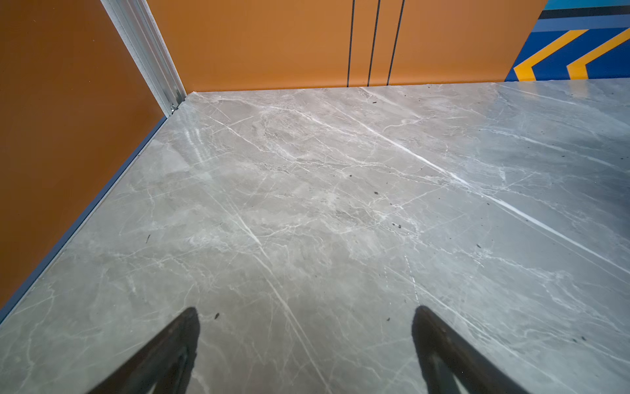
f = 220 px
Between pixel (331,248) and pixel (132,136), the nearer to the camera turns out to be pixel (331,248).
Pixel (375,13) and pixel (481,162) differ in depth, and the closer of them is pixel (481,162).
Relative to the camera, pixel (329,19) sits at a depth of 13.7 inches.
Relative to the camera, pixel (505,339) sits at a depth of 5.8 inches.
Taking depth into account, pixel (329,19) and pixel (505,339) are 16.3 inches apart.
The estimated distance from pixel (481,162) to pixel (132,136) is 19.8 inches.
The camera is separated from pixel (135,180) by 10.4 inches.
